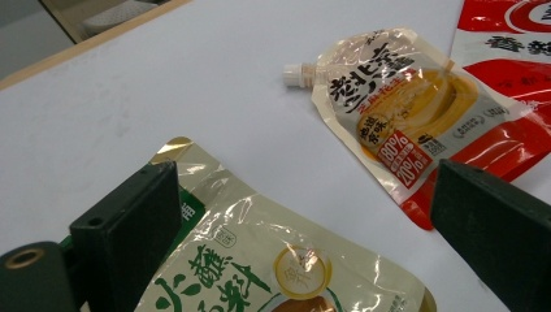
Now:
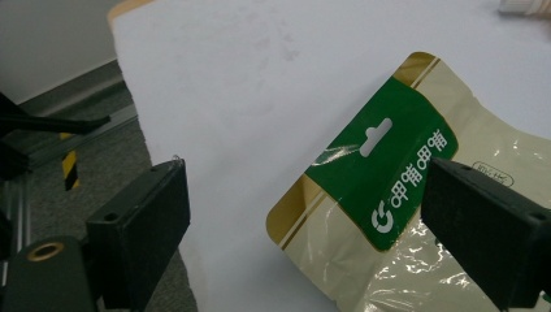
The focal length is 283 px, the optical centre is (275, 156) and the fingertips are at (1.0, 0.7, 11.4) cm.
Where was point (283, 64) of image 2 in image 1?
[114, 140]
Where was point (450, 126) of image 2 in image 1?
[198, 198]
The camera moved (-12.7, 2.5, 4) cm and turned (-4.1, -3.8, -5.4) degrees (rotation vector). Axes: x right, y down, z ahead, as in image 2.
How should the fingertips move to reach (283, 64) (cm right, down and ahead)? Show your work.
In image 1: (114, 140)
Lens distortion: small
With the camera's turn undone = (114, 140) rotated by (4.1, 3.8, 5.4) degrees = (140, 107)
Shift in x = 140 - 283 = -143 px
Pixels from centre = 140 - 275 = -135 px
Depth = (focal length * move right - pixels from centre * move ahead) / shift = (283 * (-12.7) - (-135) * 4) / (-143) = (-3594.1 - (-540)) / (-143) = -3054.1 / (-143) = 21.4 cm
Right of the camera = (x - centre x) * depth / focal length = (283 - 275) * 21.4 / 283 = 0.6 cm
Down from the camera = (y - centre y) * depth / focal length = (64 - 156) * 21.4 / 283 = -7.0 cm
Offset = (right, down, depth) - fingertips = (0.6, -7.0, 21.4) - (1.0, 0.7, 11.4) = (-0.4, -7.7, 10.0) cm
If I closed now, would that point be between the fingertips? no
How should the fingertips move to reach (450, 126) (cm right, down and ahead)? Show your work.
In image 1: (198, 198)
Lens distortion: small
With the camera's turn undone = (198, 198) rotated by (4.1, 3.8, 5.4) degrees = (216, 171)
Shift in x = 216 - 450 = -234 px
Pixels from centre = 216 - 275 = -59 px
Depth = (focal length * move right - pixels from centre * move ahead) / shift = (283 * (-12.7) - (-59) * 4) / (-234) = (-3594.1 - (-236)) / (-234) = -3358.1 / (-234) = 14.4 cm
Right of the camera = (x - centre x) * depth / focal length = (450 - 275) * 14.4 / 283 = 8.9 cm
Down from the camera = (y - centre y) * depth / focal length = (126 - 156) * 14.4 / 283 = -1.5 cm
Offset = (right, down, depth) - fingertips = (8.9, -1.5, 14.4) - (1.0, 0.7, 11.4) = (7.9, -2.2, 3.0) cm
If I closed now, would that point be between the fingertips? no
